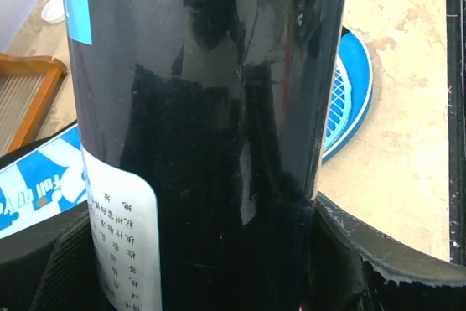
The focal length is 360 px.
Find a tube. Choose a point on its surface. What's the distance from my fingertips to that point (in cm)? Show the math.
Where the fingertips would meet: pixel (216, 191), depth ≈ 14.8 cm
Tube: pixel (204, 4), depth ≈ 6.3 cm
Ahead = object depth - fingertip depth = 6.3 - 14.8 = -8.5 cm
Right of the fingertips ≈ 0.2 cm
Down from the fingertips ≈ -4.7 cm
Total distance = √(ahead² + right² + down²) = √((-8.5)² + 0.2² + (-4.7)²) = 9.7 cm
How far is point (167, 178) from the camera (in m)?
0.07
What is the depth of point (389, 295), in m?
0.07
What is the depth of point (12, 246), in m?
0.08
